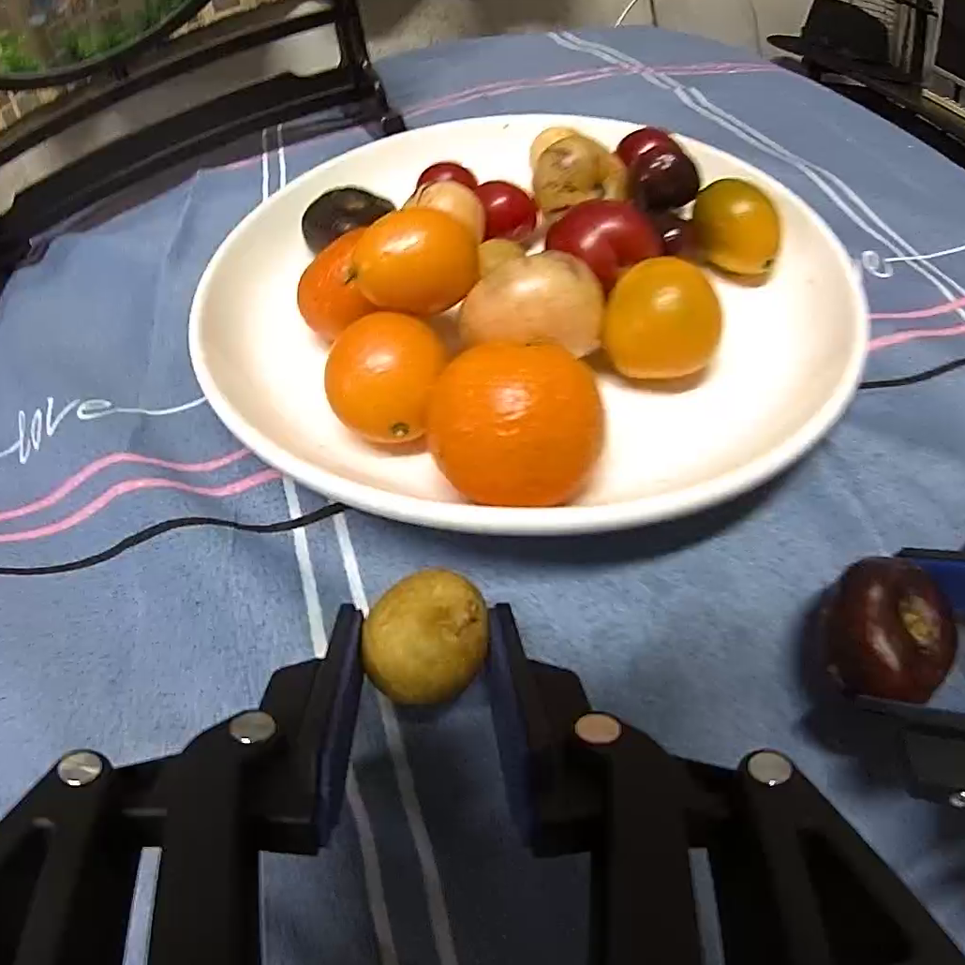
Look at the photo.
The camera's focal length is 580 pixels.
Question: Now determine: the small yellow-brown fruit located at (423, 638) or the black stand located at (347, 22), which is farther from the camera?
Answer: The black stand is the farther one.

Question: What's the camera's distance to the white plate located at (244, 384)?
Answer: Looks like 18.2 centimetres.

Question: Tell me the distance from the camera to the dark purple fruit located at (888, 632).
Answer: That's 9.1 centimetres.

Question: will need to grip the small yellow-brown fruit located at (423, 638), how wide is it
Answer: Best guess: 2.5 centimetres.

